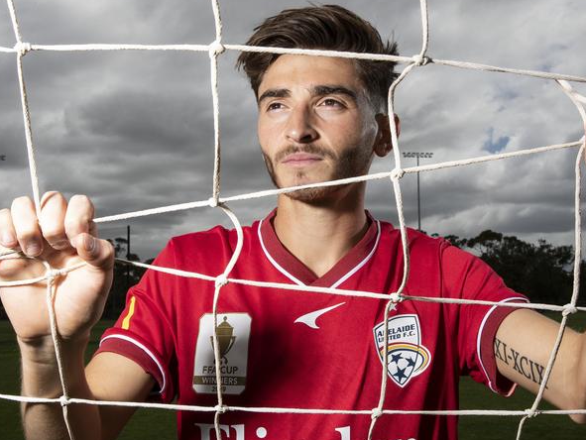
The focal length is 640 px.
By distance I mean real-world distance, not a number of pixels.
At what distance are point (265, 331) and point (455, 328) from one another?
1.51 ft

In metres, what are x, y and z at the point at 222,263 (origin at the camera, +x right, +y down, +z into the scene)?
(-0.18, 0.11, 1.60)

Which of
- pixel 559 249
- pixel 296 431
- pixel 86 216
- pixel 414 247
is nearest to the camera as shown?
pixel 86 216

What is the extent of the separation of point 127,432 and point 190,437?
2847mm

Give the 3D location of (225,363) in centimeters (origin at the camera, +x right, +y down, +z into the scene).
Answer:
(-16, 33, 147)

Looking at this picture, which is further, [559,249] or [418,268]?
[559,249]

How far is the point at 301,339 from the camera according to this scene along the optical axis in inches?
58.3

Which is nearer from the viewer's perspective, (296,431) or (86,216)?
(86,216)

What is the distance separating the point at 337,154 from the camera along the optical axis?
5.05 feet

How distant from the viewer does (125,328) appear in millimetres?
1453

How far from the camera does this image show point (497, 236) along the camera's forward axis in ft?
118

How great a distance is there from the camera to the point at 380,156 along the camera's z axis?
6.03ft

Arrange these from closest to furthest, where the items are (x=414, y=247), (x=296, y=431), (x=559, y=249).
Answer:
(x=296, y=431)
(x=414, y=247)
(x=559, y=249)

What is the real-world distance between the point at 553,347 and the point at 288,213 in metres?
0.73

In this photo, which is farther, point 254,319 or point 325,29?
point 325,29

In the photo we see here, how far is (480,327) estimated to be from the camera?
1.46 m

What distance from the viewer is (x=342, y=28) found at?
1882 mm

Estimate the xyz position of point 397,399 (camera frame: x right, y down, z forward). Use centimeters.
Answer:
(24, 41, 144)

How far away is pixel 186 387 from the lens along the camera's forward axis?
4.81 feet

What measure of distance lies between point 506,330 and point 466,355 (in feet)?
0.45

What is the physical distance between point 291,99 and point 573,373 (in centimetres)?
89

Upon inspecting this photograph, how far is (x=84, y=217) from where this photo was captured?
96 cm

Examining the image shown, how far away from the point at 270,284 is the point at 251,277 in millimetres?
557
